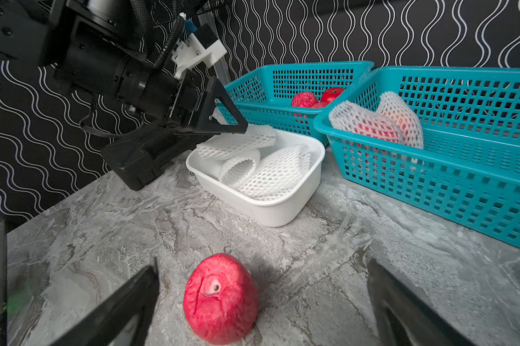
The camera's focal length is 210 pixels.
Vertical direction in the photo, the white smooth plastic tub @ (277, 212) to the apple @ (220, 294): down.
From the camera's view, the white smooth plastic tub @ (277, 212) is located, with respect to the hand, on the right.
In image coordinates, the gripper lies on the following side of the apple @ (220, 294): right.
